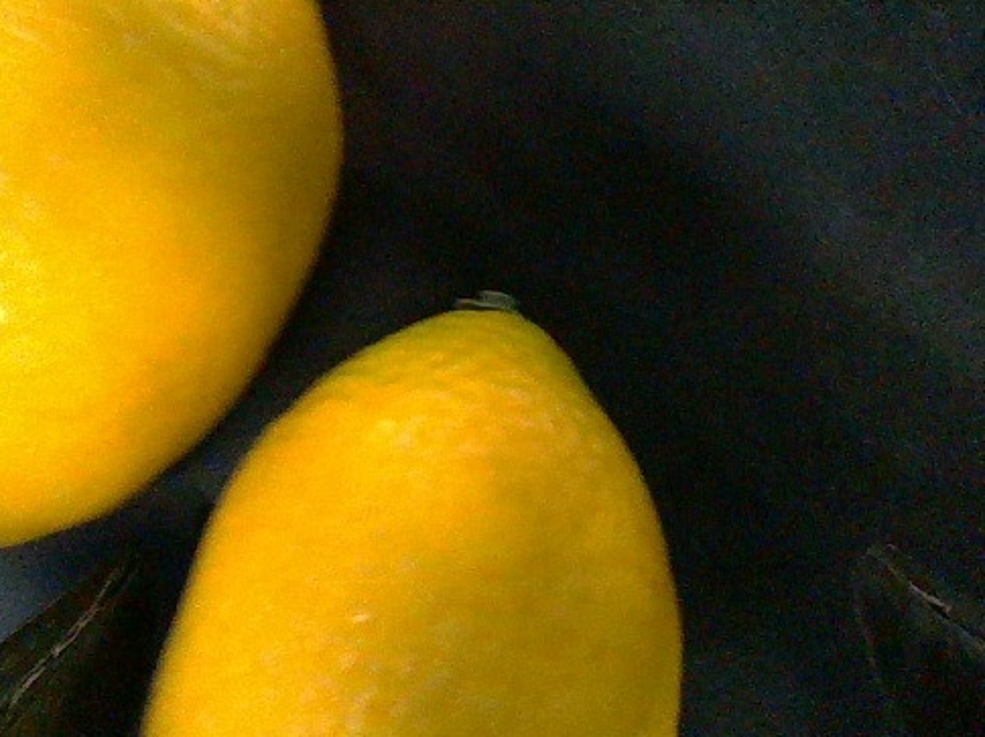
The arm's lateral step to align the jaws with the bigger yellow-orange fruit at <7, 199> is 1.6 in left.
